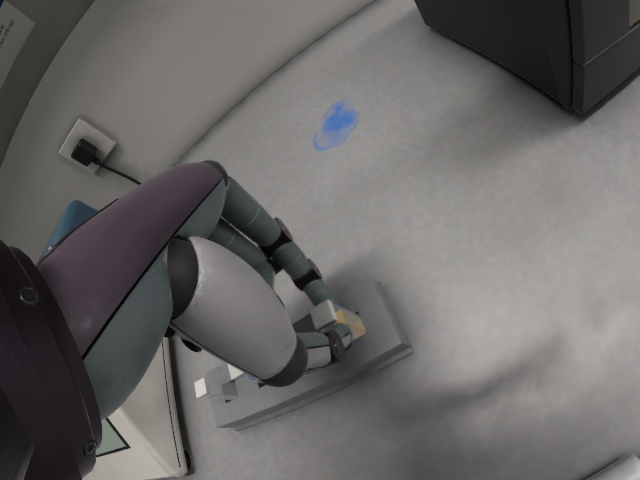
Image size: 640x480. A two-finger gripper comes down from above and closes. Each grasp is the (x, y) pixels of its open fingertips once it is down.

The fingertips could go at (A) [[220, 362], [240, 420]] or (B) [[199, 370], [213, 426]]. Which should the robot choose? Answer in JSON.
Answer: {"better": "A", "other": "misses"}

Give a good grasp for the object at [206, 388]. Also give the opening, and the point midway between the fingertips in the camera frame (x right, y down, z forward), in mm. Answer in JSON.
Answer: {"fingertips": [[216, 397], [243, 383]], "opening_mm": 35, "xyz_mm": [-74, 123, 237]}

